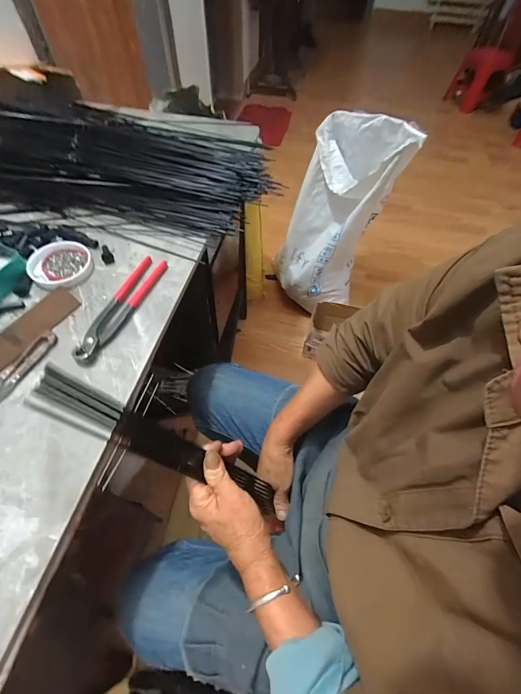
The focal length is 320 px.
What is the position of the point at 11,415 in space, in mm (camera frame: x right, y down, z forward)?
(-291, 81, 377)

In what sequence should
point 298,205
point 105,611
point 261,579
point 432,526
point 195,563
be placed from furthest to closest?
point 298,205 > point 105,611 > point 195,563 > point 261,579 > point 432,526

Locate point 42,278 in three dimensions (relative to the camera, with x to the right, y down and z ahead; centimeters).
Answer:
(-33.2, -10.5, 49.0)

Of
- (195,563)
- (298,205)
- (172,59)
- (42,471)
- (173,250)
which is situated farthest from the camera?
(172,59)

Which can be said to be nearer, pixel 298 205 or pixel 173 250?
pixel 173 250

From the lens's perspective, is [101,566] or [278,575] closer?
[278,575]

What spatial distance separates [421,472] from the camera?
230 mm

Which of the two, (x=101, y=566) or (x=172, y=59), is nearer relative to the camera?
(x=101, y=566)

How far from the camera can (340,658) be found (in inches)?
10.60

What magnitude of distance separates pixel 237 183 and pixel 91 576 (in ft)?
3.210

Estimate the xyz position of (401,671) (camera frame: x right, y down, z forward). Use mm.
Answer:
(80, 183, 182)

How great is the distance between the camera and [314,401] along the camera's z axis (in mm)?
456

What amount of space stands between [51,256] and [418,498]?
1.898 ft

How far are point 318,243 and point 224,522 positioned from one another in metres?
1.169

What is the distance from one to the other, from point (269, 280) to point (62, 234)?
1223mm

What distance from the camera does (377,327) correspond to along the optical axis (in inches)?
14.52

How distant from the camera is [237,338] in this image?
1.415 meters

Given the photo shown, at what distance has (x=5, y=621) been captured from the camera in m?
0.275

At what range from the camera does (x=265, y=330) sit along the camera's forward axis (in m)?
1.441

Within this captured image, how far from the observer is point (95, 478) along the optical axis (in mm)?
349

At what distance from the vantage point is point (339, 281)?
140.2 cm

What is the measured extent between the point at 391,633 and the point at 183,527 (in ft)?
2.930

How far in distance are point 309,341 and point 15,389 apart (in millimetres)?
1028
